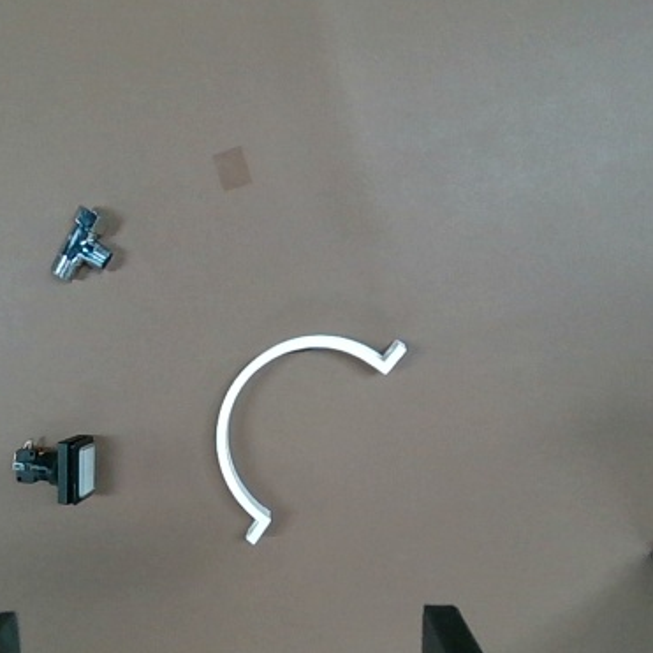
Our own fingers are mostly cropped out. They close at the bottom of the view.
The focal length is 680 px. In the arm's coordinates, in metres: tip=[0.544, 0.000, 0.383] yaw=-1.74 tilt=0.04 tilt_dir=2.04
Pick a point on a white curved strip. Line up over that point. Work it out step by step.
White curved strip: pixel (386, 361)
Where the gripper would land: (272, 386)
Offset right in the picture ~ 0.089 m
Offset up in the picture ~ 0.020 m
Picture right, in the arm's axes = (cos(yaw), sin(yaw)) = (cos(-1.74), sin(-1.74)) = (-0.168, -0.986)
Picture up, in the arm's axes = (-sin(yaw), cos(yaw)) = (0.986, -0.168)
Move = offset right * picture right + offset up * picture up = 0.089 * (-0.168, -0.986) + 0.020 * (0.986, -0.168) = (0.005, -0.091) m
New position = tip + move = (0.544, 0.000) + (0.005, -0.091) = (0.549, -0.091) m
Distance to move = sqrt(0.005**2 + (-0.091)**2) = 0.091 m
Lined up already (within 0.02 m)? 0.091 >= 0.02, so no
